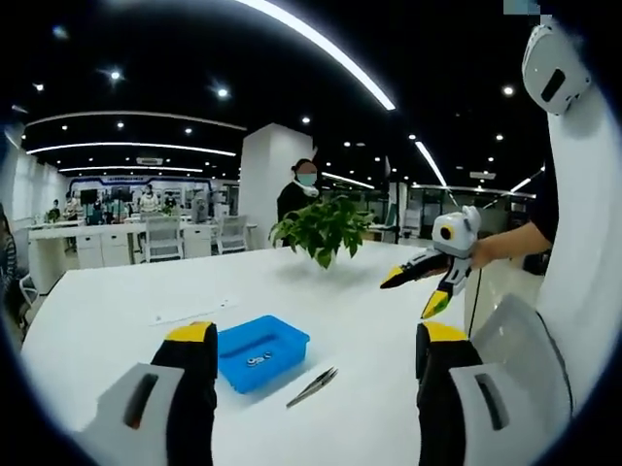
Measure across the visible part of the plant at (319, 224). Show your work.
Actual span ~ 34.8 cm
Edge pixels: (290, 212), (362, 244)
Span in the image = sqrt((362 - 290)**2 + (244 - 212)**2) = 79 px
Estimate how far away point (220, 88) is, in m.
2.258
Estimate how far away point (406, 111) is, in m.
2.913
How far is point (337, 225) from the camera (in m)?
0.772
